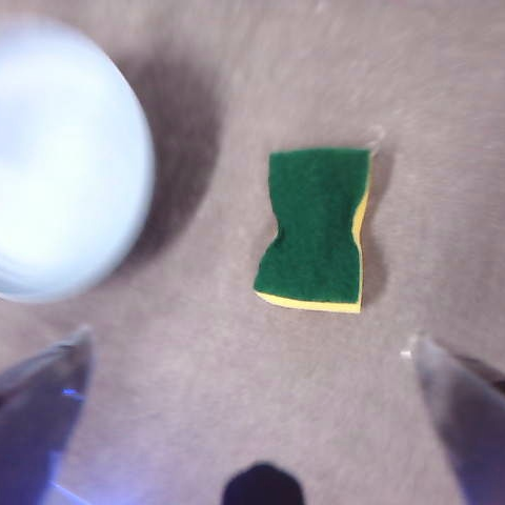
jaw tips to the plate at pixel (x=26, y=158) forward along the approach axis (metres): 0.313
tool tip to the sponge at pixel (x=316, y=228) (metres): 0.174
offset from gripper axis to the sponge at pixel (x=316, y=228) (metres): 0.039 to the right, then 0.022 down
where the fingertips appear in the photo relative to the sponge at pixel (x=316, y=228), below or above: below
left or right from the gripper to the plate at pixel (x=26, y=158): left
